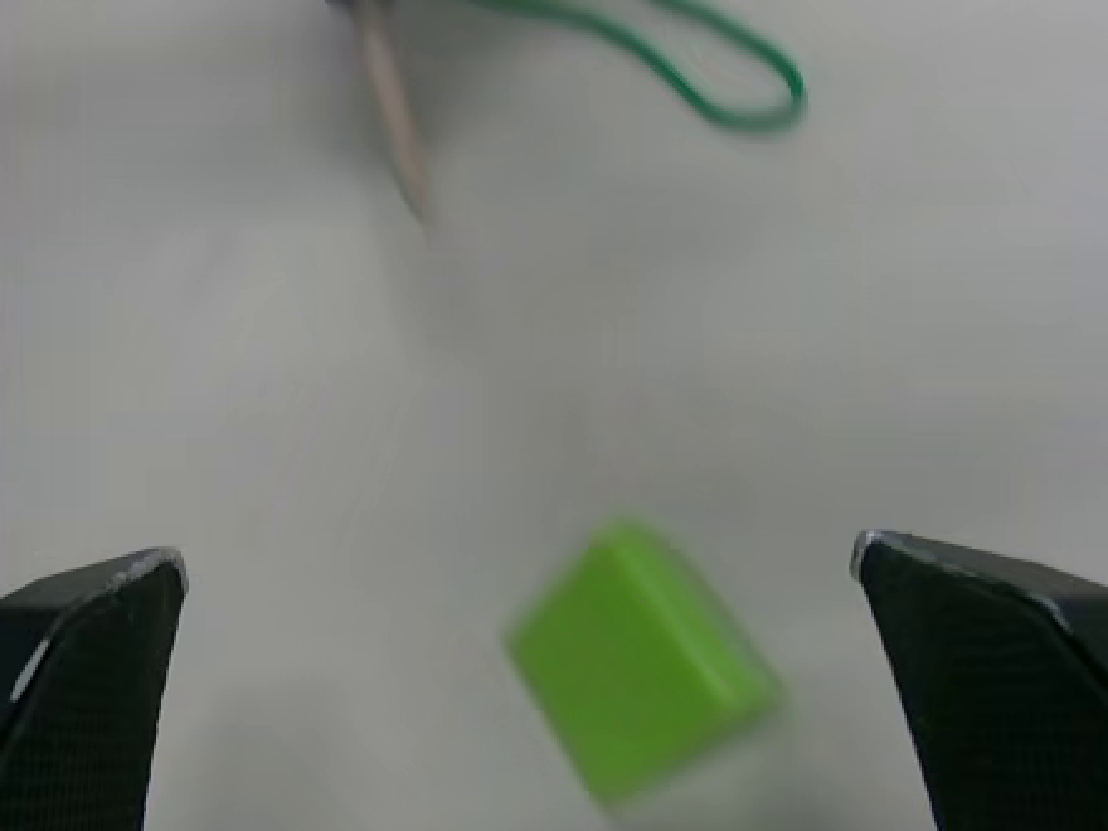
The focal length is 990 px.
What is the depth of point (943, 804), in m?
0.087
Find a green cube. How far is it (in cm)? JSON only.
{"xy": [633, 658], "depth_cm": 13.2}
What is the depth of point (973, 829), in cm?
8.2
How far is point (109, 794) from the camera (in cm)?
8.0
